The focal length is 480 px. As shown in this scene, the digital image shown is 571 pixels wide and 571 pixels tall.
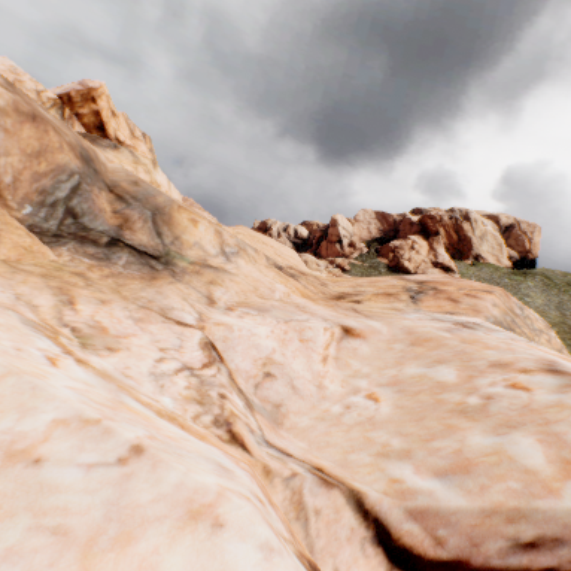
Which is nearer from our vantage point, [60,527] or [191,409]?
[60,527]

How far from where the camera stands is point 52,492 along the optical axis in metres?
3.15

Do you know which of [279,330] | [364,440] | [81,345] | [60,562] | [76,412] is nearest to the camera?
[60,562]

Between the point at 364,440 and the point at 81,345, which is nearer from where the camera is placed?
the point at 81,345

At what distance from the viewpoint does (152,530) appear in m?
2.92

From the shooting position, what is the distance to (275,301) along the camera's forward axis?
40.7ft

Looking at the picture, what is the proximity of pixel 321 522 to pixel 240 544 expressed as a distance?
2779 millimetres

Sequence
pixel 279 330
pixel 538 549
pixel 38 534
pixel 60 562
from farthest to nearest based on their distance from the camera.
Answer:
pixel 279 330 > pixel 538 549 > pixel 38 534 > pixel 60 562

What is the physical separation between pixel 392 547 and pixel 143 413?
10.9ft

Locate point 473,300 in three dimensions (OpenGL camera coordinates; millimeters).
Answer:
(5908, -489, -14662)

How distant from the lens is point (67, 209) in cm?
1134

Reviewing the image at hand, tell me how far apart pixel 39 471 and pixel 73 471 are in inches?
8.6

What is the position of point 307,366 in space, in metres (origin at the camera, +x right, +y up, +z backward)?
(0.45, -1.58, -9.26)

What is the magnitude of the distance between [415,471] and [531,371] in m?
3.39

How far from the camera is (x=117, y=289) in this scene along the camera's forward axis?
30.3 ft

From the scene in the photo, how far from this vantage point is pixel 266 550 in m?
3.05

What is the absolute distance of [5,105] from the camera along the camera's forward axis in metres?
10.9

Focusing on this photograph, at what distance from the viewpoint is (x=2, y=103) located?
10.8 meters

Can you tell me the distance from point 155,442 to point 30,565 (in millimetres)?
1318

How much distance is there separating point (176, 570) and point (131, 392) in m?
3.30

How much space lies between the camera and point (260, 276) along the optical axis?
13955 mm

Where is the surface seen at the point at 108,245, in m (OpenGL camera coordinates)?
(-3.94, 0.88, -10.89)

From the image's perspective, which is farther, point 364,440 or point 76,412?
point 364,440
